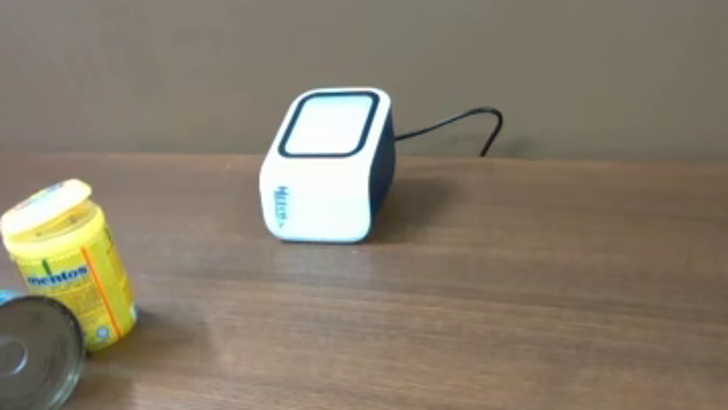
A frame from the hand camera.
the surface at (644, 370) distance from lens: 13.5 inches
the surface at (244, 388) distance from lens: 14.9 inches
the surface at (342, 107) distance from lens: 21.9 inches
